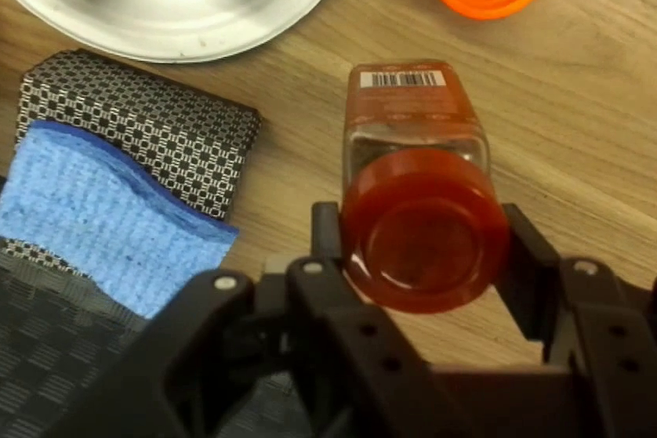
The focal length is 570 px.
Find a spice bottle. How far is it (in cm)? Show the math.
Location: (422, 214)
Opposite edges: (344, 192), (490, 182)
Size in the image = √((490 - 344)² + (192 - 182)²) = 146 px
Physical size ≈ 3.8 cm
Distance from the camera = focal length × physical size / size in the image = 570 × 3.8 / 146 = 14.8 cm
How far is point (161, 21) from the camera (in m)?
0.306
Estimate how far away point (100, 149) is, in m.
0.275
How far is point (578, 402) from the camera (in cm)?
8.9
